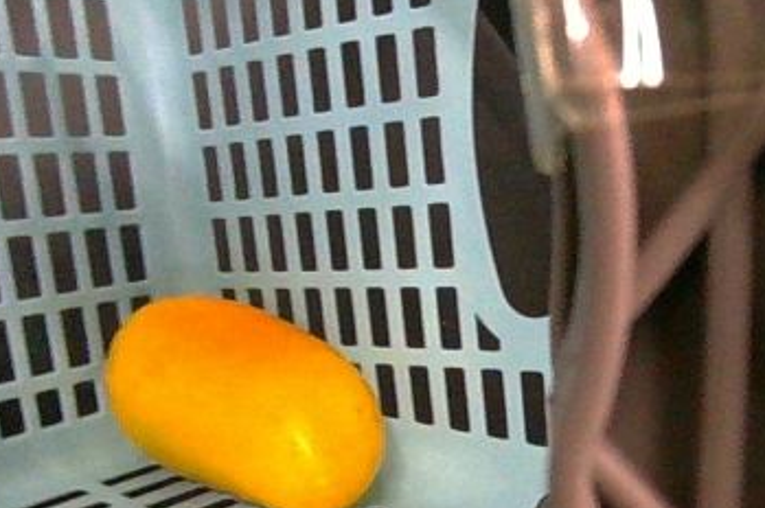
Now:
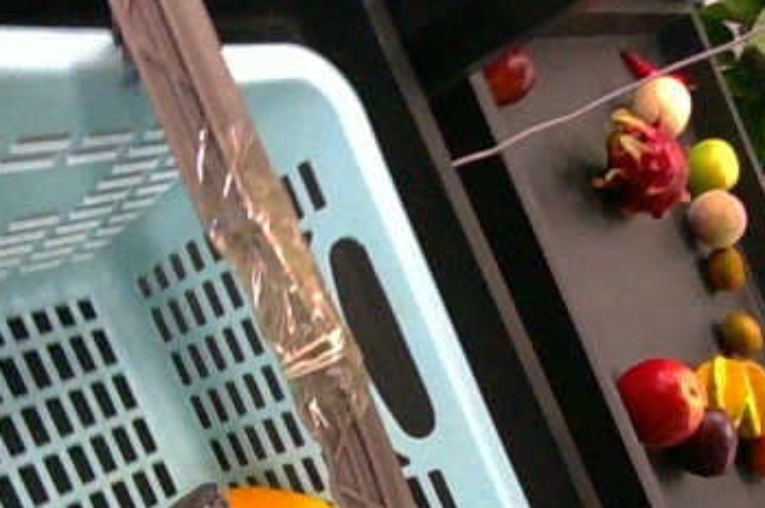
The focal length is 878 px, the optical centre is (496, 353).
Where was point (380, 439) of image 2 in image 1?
moved
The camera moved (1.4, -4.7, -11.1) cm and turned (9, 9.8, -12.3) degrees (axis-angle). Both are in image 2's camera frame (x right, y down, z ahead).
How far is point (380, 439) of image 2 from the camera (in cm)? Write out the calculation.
Match in image 1: it moved, so can't triangulate
Depth ≈ 22.1 cm
